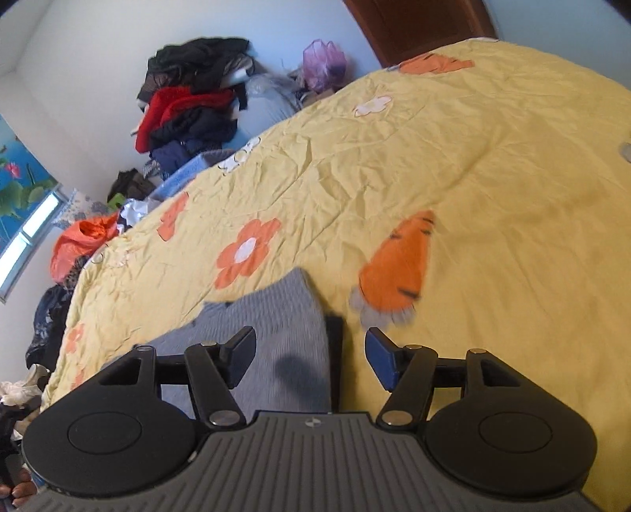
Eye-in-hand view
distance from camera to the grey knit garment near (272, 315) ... 222 mm
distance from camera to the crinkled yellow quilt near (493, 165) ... 201 mm
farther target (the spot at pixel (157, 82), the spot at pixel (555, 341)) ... the spot at pixel (157, 82)
